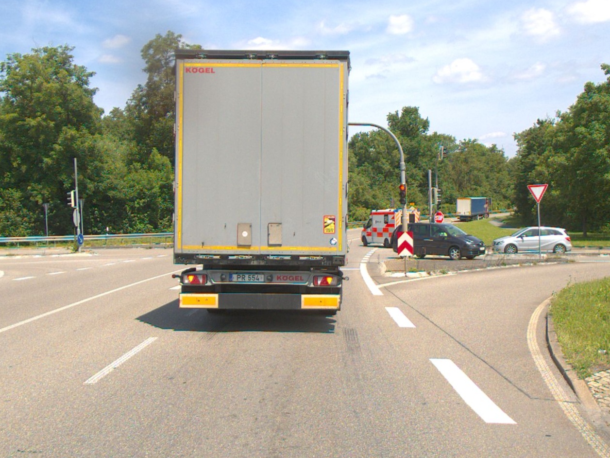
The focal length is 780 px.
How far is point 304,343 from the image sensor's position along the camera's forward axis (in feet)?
34.6

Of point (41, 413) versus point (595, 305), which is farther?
point (595, 305)

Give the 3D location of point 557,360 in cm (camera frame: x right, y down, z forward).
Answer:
(297, 147, 922)

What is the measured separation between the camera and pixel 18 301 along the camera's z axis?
16417 millimetres

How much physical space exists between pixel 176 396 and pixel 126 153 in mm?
67830

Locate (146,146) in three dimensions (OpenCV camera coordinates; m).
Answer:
(-14.78, -7.32, 73.30)

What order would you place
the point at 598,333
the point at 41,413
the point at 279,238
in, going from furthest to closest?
the point at 279,238 → the point at 598,333 → the point at 41,413

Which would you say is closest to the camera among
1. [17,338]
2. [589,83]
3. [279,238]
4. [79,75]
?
[17,338]

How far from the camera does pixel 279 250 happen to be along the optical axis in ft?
37.7

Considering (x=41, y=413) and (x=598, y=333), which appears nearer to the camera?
(x=41, y=413)

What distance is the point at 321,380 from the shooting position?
7.98 metres

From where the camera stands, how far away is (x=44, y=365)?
28.7ft

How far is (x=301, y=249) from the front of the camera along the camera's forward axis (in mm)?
11382

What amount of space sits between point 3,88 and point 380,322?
5177cm

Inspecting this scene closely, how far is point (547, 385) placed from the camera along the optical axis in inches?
310

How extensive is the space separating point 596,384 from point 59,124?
63985 mm

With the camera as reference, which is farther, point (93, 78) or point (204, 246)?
point (93, 78)

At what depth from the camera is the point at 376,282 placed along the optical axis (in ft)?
73.0

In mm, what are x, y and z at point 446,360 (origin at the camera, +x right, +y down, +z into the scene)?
(1664, 1476, 9257)

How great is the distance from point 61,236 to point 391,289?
48328 mm

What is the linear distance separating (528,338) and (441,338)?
1235mm

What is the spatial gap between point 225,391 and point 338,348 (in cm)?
300

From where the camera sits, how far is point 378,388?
7.69 metres
